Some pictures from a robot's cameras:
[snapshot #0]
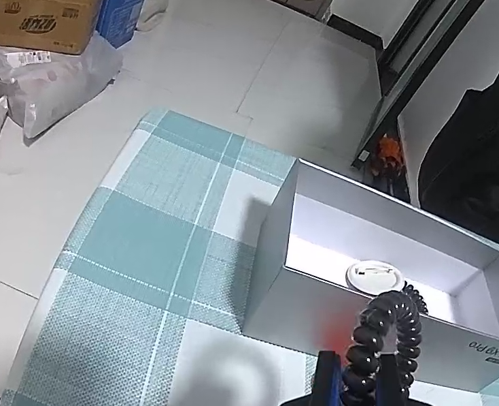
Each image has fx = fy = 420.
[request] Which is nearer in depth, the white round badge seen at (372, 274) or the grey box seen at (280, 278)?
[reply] The grey box.
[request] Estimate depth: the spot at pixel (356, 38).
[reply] 2349 millimetres.
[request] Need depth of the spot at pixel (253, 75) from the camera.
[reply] 1475 millimetres.
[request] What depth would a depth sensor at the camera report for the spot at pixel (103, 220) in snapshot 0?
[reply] 255 millimetres.
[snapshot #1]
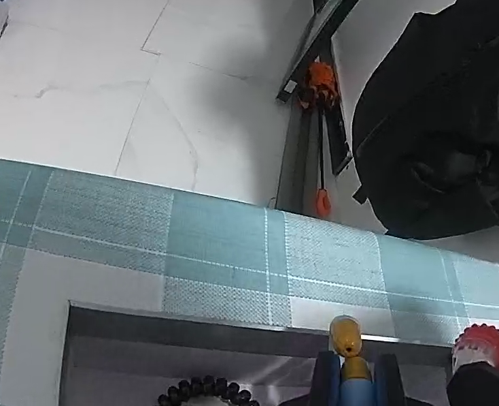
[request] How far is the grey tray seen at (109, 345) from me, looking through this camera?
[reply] 143 millimetres.
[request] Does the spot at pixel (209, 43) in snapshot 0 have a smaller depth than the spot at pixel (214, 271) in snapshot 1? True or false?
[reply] False.
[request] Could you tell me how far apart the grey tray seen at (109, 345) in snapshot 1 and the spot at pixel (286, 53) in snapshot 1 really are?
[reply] 1252 millimetres.
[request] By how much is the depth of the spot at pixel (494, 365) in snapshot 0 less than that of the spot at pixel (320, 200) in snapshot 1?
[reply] 654 millimetres.
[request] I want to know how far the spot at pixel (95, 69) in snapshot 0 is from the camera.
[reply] 996 millimetres.
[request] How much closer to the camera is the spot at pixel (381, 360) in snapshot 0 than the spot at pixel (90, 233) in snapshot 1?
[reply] 103 millimetres.
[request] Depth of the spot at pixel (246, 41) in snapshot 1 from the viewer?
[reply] 1219 millimetres.
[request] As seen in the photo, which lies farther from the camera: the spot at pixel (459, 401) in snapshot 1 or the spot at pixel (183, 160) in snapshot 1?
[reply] The spot at pixel (183, 160) in snapshot 1.
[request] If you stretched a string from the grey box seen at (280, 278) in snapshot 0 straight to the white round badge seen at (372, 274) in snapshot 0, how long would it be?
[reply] 121 millimetres.
